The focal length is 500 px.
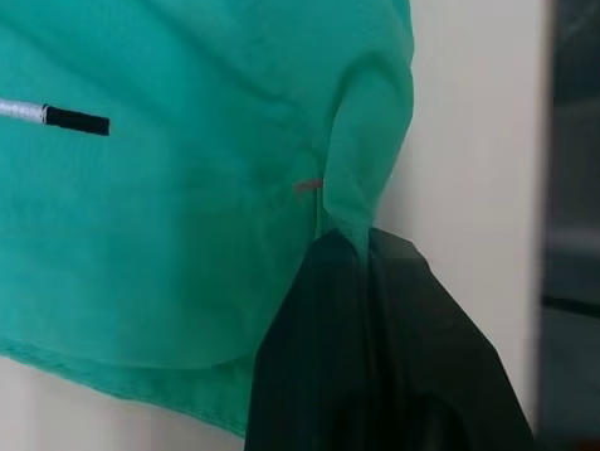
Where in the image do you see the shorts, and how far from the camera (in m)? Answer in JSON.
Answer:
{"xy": [162, 85], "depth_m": 0.113}

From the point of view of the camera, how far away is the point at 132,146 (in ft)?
0.377

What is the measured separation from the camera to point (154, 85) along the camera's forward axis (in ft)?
0.373

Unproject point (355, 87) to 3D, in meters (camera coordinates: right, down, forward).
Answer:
(0.012, -0.029, 0.102)

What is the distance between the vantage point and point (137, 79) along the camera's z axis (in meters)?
0.114

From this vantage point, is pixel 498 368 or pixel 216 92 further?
pixel 216 92

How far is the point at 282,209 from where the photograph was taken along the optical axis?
10.8 cm

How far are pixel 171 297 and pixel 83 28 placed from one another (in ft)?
0.220

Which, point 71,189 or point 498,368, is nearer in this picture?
point 498,368

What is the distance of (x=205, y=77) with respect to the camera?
0.366ft

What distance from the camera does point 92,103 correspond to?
117 millimetres

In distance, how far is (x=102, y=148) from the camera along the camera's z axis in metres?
0.116

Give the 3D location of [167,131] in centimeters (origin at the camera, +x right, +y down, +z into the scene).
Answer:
(-3.0, -2.1, 11.3)

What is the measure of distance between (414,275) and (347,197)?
0.028m

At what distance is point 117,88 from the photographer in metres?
0.116

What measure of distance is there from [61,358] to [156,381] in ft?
0.080
